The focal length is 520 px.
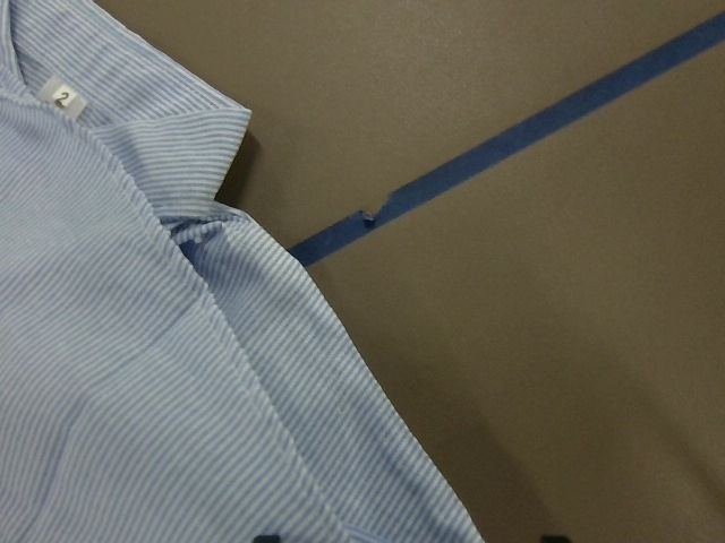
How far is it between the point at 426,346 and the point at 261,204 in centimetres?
8.5

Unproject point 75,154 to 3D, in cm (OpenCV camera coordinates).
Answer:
(-11.4, -4.6, 20.7)

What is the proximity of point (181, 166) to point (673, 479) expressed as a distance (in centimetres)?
20.1

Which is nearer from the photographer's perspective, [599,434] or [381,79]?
[599,434]

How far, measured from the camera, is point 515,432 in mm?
174

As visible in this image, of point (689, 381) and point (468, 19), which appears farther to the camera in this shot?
point (468, 19)

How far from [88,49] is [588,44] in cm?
21.1

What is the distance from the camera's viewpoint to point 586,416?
0.172m

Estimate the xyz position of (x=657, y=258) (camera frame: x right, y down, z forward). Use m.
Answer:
(0.100, -0.004, 0.178)

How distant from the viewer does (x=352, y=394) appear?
177 millimetres

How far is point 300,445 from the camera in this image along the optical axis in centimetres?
17.4

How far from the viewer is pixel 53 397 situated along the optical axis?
0.163 m

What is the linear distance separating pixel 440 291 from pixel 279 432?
0.074 metres

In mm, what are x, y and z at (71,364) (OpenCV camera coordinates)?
(-93, 30, 166)

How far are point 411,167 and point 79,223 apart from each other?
12.2 centimetres

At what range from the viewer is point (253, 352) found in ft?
0.602

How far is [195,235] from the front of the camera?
19.4 cm

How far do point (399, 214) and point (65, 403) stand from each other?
0.127 metres

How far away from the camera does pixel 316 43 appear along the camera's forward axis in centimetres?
21.6

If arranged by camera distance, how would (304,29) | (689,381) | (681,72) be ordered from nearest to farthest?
(689,381) → (681,72) → (304,29)

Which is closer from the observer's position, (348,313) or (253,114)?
(348,313)

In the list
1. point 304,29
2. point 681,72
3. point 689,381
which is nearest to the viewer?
point 689,381

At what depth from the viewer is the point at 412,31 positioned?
21.1 centimetres
